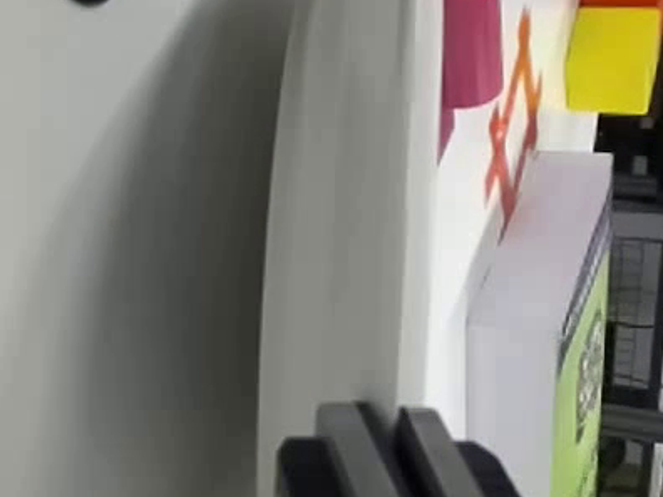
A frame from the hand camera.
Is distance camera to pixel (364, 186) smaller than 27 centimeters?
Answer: yes
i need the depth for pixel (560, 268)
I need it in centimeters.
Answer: approximately 62.6 centimeters
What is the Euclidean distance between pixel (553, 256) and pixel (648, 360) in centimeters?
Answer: approximately 304.6 centimeters
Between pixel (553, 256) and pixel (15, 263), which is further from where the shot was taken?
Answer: pixel (553, 256)
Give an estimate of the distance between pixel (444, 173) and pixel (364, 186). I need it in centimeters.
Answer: approximately 31.8 centimeters
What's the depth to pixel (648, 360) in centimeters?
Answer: approximately 355.3 centimeters
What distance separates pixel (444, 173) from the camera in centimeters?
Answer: approximately 50.7 centimeters
